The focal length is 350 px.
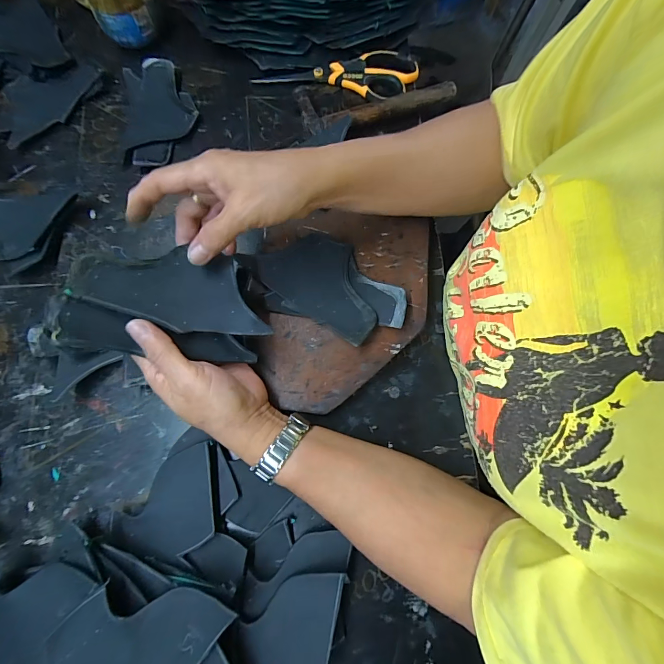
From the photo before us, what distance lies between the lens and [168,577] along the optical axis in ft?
0.88

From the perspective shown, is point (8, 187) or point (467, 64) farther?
point (467, 64)

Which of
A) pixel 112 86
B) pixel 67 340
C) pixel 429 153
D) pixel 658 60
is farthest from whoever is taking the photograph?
pixel 112 86

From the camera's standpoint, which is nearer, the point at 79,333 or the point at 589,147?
the point at 589,147

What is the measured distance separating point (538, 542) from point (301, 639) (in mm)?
188

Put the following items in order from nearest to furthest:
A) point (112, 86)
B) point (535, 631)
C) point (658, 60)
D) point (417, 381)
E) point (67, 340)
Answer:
point (658, 60) → point (535, 631) → point (67, 340) → point (417, 381) → point (112, 86)

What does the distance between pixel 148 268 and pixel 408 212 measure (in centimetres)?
23.1

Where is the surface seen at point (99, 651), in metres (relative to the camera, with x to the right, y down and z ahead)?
(-0.156, 0.214, 0.236)

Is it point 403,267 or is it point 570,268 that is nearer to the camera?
point 570,268

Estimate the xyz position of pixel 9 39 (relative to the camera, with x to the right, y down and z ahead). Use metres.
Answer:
(-0.403, -0.366, 0.439)

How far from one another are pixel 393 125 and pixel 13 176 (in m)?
0.44

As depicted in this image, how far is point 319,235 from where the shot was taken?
0.35m

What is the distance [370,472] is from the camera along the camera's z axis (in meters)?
0.27

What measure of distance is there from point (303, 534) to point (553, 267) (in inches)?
10.85

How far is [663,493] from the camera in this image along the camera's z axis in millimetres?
135

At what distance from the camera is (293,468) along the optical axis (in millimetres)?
263

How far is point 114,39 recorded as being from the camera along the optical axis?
1.428ft

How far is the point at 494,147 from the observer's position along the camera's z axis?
0.29 metres

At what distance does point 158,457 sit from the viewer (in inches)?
12.58

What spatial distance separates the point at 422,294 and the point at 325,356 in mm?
112

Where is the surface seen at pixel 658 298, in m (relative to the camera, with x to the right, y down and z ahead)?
(0.150, -0.015, 0.161)

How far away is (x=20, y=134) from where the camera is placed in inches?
16.20

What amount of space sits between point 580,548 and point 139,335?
0.953 ft
